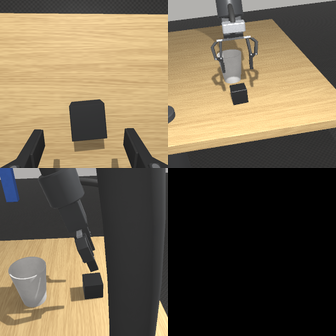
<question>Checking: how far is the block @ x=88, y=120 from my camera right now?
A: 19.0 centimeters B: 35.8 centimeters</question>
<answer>A: 19.0 centimeters</answer>
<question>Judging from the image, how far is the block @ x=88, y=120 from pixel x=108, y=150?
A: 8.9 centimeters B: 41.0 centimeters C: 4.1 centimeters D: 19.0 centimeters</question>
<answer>A: 8.9 centimeters</answer>
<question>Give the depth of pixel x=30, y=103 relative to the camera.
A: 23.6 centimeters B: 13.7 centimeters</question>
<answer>A: 23.6 centimeters</answer>
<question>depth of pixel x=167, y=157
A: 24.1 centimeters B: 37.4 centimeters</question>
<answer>A: 24.1 centimeters</answer>
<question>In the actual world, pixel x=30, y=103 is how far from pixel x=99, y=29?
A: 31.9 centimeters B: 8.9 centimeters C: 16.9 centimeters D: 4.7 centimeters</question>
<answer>C: 16.9 centimeters</answer>
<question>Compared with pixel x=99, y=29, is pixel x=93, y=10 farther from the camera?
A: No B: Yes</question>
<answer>B: Yes</answer>
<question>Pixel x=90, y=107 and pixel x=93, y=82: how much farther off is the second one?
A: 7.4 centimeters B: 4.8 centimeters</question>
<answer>B: 4.8 centimeters</answer>
